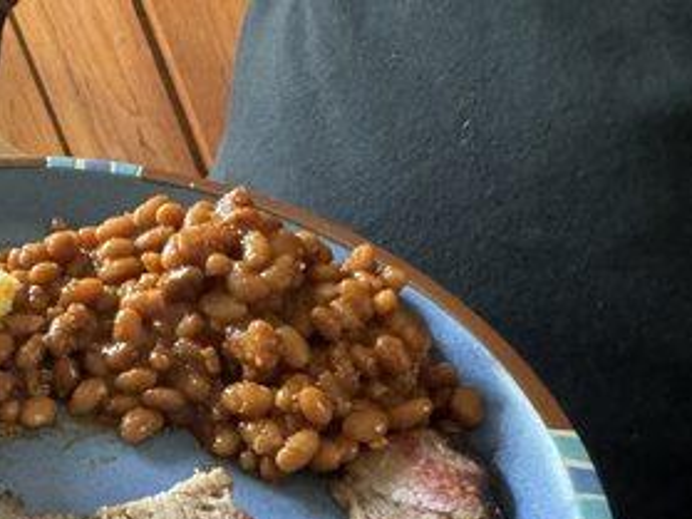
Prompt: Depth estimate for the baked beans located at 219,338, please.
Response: About 0.536 meters from the camera.

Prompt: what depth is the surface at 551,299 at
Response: 0.572 meters from the camera.

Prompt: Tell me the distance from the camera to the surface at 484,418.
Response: 0.525 meters from the camera.

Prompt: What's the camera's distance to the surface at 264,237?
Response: Looks like 0.536 meters.

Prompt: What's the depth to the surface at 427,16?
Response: Somewhere near 0.594 meters.

